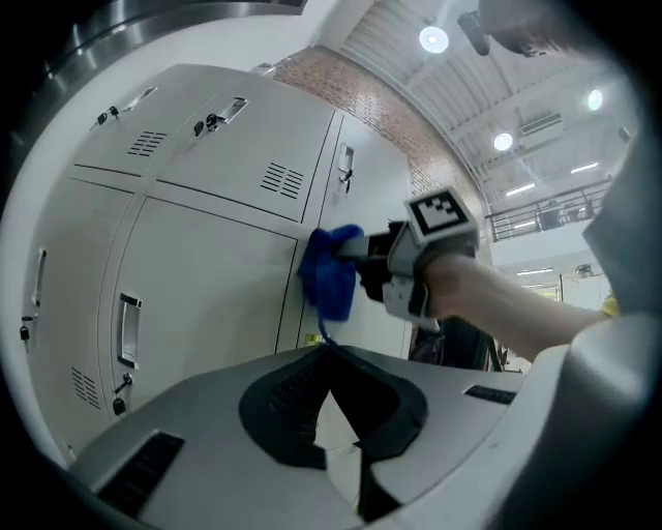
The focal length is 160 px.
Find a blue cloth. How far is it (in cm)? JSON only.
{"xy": [329, 278], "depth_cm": 21.3}
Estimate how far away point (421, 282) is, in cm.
15.0
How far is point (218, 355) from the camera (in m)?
0.17
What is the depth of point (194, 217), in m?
0.18
